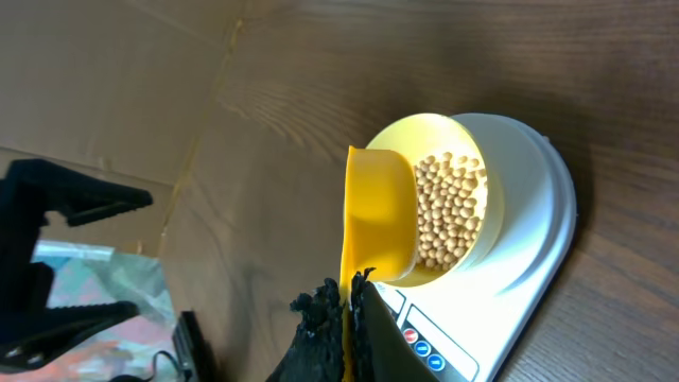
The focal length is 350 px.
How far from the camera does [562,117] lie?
247mm

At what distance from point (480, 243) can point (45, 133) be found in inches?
35.63

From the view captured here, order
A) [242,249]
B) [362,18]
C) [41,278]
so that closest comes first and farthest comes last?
[41,278] → [362,18] → [242,249]

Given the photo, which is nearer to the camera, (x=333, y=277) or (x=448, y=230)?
(x=448, y=230)

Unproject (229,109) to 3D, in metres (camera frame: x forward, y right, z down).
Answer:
(0.777, -0.241, -0.179)

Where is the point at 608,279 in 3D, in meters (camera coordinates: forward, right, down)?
(0.206, 0.164, 0.055)

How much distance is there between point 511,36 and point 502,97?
5.6 cm

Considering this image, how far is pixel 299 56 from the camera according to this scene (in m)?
0.580

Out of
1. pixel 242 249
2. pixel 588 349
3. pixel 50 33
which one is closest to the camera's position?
pixel 588 349

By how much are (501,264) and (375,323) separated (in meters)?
0.179

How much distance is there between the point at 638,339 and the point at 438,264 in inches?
4.47

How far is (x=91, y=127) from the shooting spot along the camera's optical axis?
0.775 m

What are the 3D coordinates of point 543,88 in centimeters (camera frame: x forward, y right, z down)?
(26.2, 15.9, -7.7)

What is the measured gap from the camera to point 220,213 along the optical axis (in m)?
0.678

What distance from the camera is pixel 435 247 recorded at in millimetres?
248

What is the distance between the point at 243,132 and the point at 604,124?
1.940ft

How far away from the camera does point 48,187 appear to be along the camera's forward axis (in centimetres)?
24.2

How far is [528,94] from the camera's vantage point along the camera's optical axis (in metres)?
0.269

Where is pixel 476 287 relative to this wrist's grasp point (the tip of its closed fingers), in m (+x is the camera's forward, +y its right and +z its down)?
(0.136, 0.095, 0.031)

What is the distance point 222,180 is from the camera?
0.709 metres

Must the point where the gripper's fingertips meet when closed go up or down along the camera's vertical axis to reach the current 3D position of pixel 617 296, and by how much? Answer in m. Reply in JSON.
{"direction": "down", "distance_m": 0.029}

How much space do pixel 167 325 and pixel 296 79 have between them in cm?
86.9

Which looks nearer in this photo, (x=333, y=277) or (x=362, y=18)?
(x=333, y=277)

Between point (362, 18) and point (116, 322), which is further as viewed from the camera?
point (362, 18)

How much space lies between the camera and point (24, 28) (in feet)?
2.197

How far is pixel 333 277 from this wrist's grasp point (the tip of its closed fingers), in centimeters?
30.2

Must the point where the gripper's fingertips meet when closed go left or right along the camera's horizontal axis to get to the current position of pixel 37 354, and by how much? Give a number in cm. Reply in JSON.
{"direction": "left", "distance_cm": 18.9}
